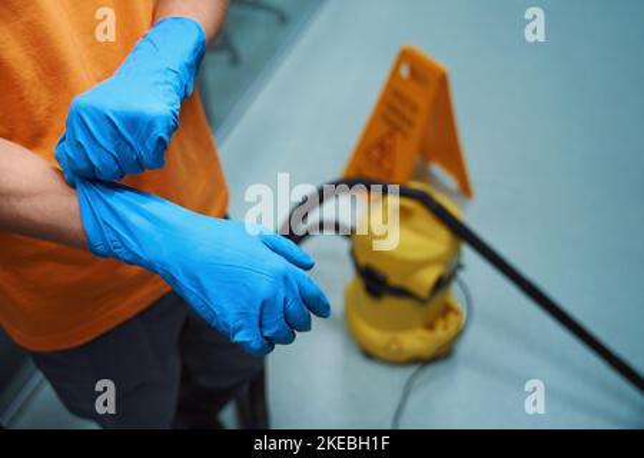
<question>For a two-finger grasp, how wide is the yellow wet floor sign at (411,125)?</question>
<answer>I'd estimate 0.8 feet.</answer>
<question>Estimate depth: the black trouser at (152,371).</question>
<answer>Depth: 5.5 feet.</answer>
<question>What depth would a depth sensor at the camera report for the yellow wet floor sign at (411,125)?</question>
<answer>The depth is 7.8 feet.</answer>
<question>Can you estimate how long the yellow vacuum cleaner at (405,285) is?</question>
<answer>It's 1.5 feet long.</answer>
